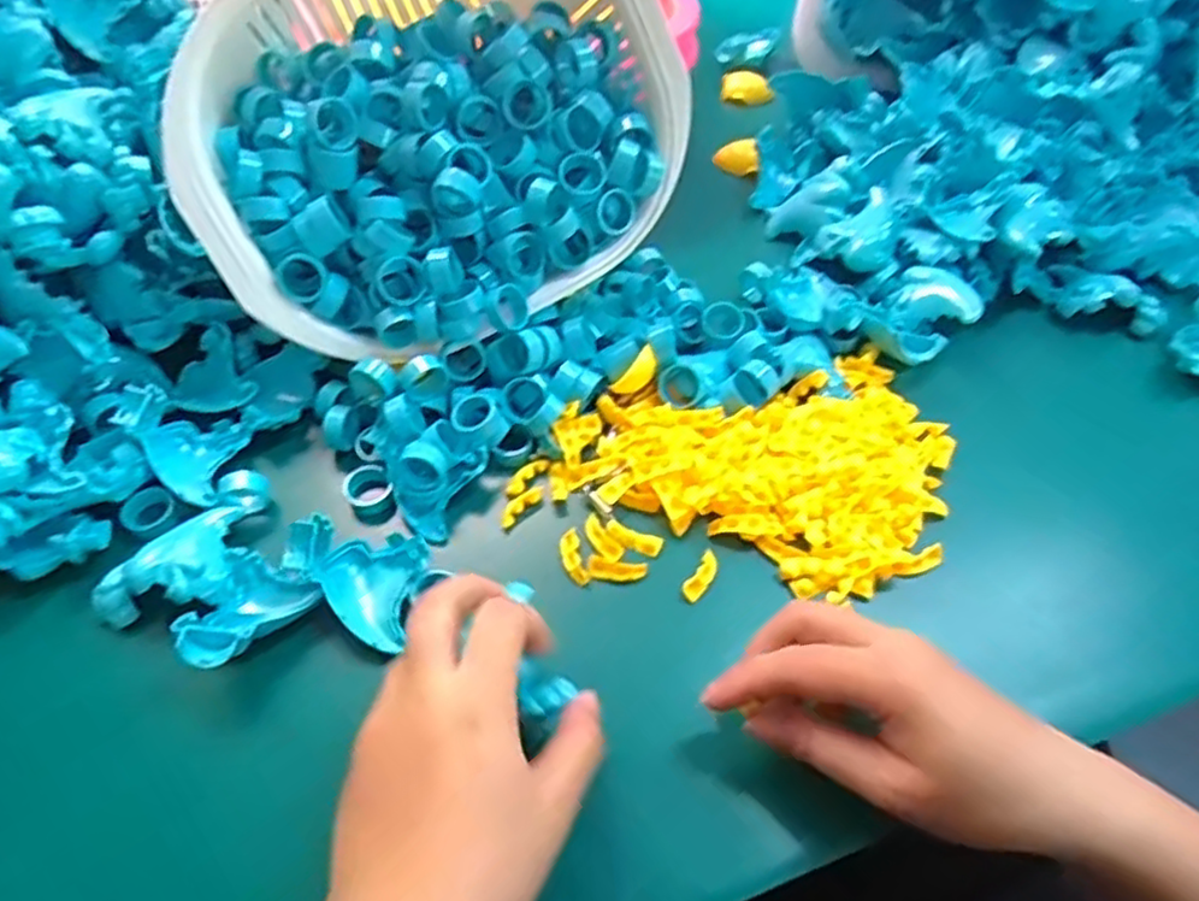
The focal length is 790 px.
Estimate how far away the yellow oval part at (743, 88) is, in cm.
67.7
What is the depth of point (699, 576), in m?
0.407
